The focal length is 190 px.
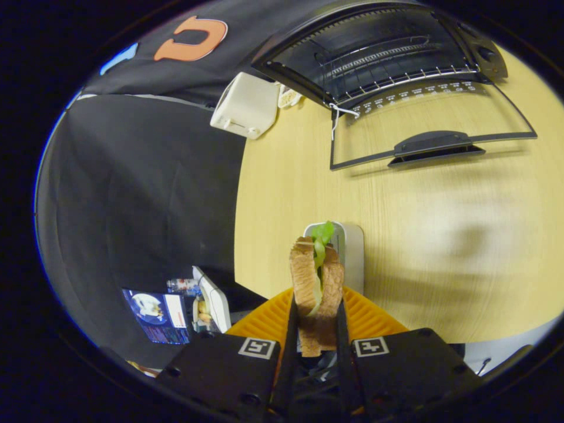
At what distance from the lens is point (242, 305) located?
101.1 centimetres

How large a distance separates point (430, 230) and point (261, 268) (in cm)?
35.6

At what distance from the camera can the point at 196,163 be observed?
0.872 meters

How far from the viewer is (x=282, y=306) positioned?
0.350 feet

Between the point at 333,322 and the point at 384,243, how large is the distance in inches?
5.93

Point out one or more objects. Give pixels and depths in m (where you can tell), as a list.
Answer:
- sandwich (316,288): 0.107 m
- dark handle (435,147): 0.138 m
- bench (436,235): 0.155 m
- green leaf (321,238)

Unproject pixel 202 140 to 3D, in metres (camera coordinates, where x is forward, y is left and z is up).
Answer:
(0.863, 0.432, 0.420)

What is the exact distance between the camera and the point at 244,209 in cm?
52.0

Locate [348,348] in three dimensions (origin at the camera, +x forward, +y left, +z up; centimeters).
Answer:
(5.8, -2.5, -6.9)

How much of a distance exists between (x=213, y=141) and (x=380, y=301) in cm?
102.4

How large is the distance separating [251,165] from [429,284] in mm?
511

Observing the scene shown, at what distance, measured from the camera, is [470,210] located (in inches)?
4.87

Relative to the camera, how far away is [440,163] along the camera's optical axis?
0.156 metres

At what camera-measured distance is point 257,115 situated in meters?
0.393

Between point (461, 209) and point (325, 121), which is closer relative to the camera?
point (461, 209)

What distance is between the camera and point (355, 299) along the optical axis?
10.7cm

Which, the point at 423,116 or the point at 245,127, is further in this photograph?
the point at 245,127

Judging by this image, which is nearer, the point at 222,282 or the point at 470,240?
the point at 470,240
